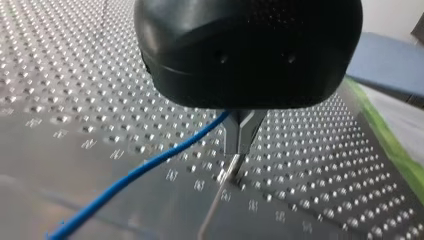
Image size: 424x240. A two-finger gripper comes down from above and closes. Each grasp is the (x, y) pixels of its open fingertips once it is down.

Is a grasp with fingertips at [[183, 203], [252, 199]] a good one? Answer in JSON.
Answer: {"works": false, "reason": "misses"}

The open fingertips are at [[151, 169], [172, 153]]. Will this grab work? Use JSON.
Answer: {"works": false, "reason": "too_narrow"}

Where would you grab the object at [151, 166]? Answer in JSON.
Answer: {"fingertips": [[152, 150], [180, 168]]}

